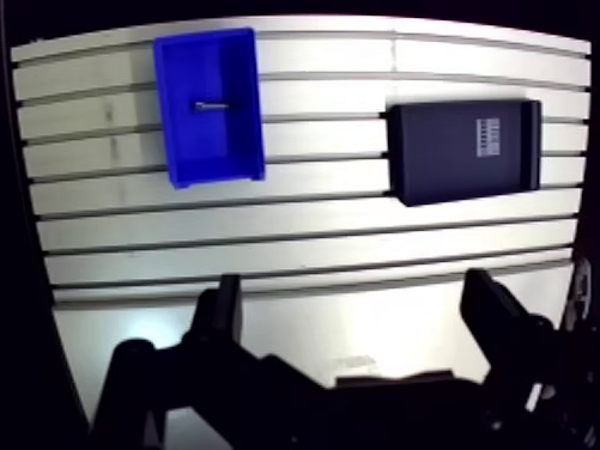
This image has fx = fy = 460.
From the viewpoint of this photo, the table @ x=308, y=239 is 59 cm away.
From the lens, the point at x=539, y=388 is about 74 cm away.
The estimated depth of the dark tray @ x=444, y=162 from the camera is 57 cm.
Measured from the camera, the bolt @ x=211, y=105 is 50 cm away.
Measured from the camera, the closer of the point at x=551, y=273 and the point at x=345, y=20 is the point at x=345, y=20.
